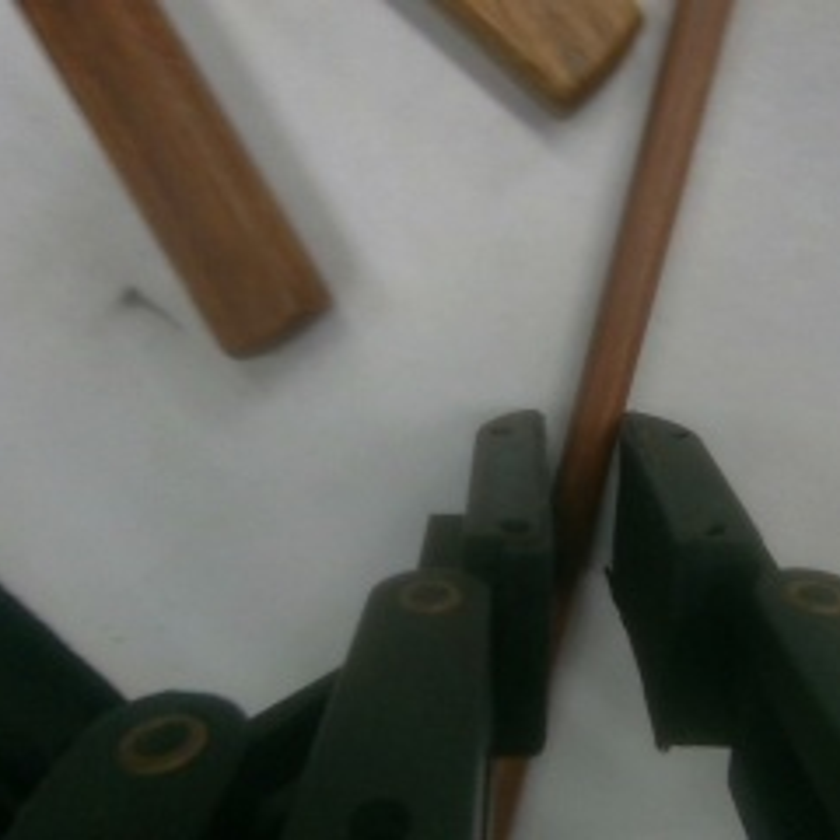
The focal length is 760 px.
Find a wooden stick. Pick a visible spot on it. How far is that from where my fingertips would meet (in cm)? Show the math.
Where the fingertips would meet: at (573, 464), depth: about 11.2 cm
Wooden stick: at (201, 197), depth: about 9.3 cm
Forward = object depth - fingertip depth = 9.3 - 11.2 = -1.9 cm
Right of the fingertips: about -4.7 cm
Down from the fingertips: about -3.4 cm
Distance = sqrt(forward^2 + right^2 + down^2) = sqrt((-1.9)^2 + (-4.7)^2 + (-3.4)^2) = 6.1 cm
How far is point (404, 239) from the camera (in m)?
0.105
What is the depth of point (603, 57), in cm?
9.2
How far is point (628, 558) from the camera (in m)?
0.086
